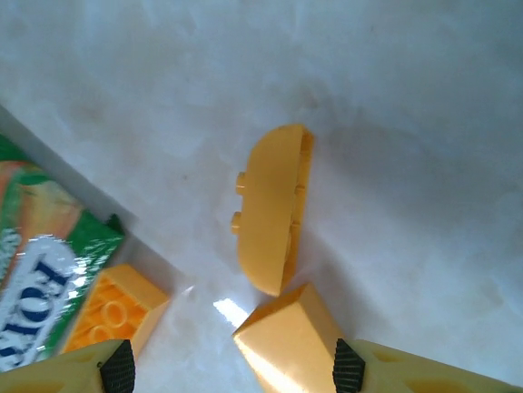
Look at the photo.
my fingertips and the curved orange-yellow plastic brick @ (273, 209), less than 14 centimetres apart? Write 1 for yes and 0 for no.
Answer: 1
